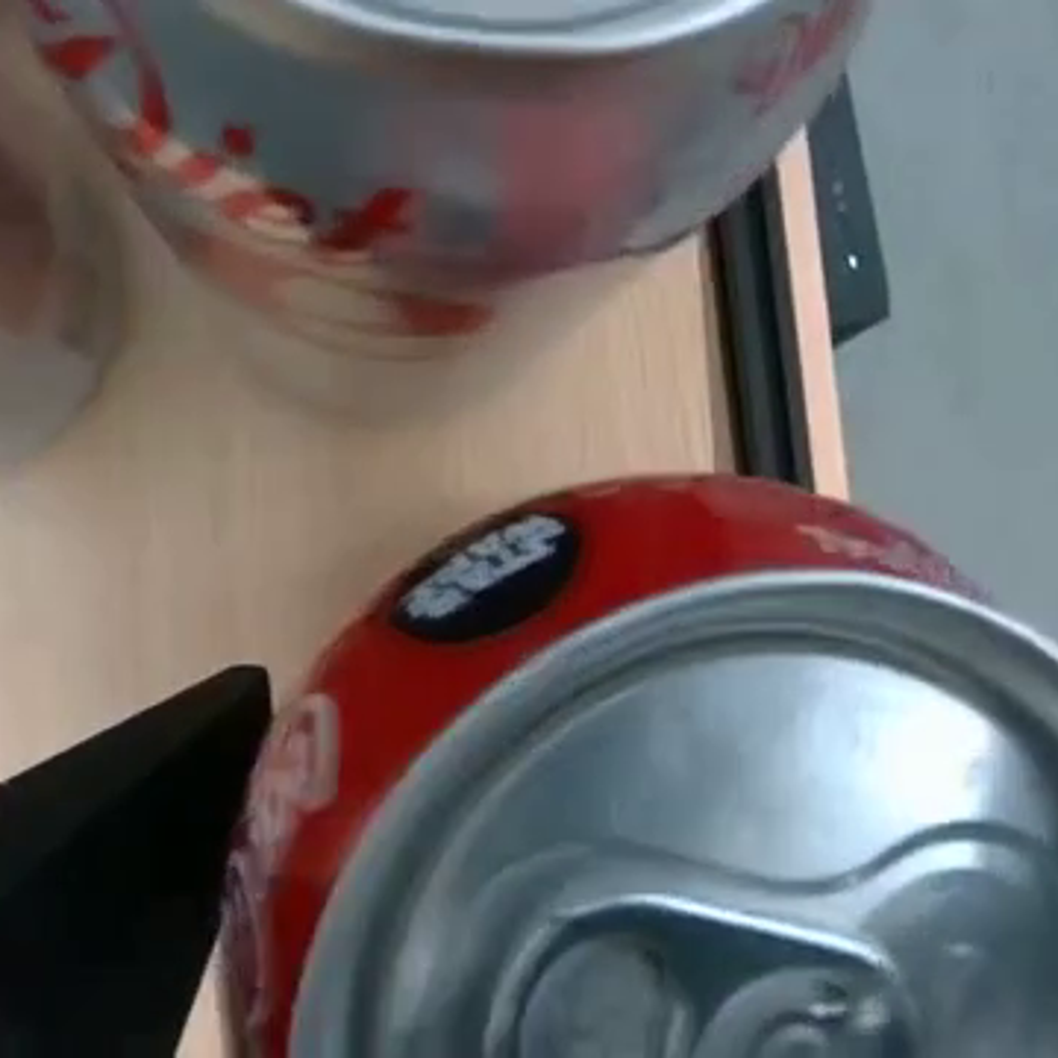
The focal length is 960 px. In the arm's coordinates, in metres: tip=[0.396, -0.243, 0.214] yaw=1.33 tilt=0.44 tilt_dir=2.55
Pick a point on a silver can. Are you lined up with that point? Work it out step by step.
Silver can: pixel (439, 119)
Where the gripper would land: (614, 697)
Offset right in the image ≈ -0.024 m
Offset up in the image ≈ 0.040 m
Image right, in the arm's axes = (cos(yaw), sin(yaw)) = (cos(1.33), sin(1.33)) = (0.238, 0.971)
Image up, in the arm's axes = (-sin(yaw), cos(yaw)) = (-0.971, 0.238)
Move = offset right × image right + offset up × image up = -0.024 × (0.238, 0.971) + 0.040 × (-0.971, 0.238) = (-0.045, -0.014) m
Target = tip + move = (0.396, -0.243) + (-0.045, -0.014) = (0.351, -0.257) m
Distance to move = √((-0.045)² + (-0.014)²) = 0.047 m
Lined up (within 0.02 m)? 0.047 ≥ 0.02, so no
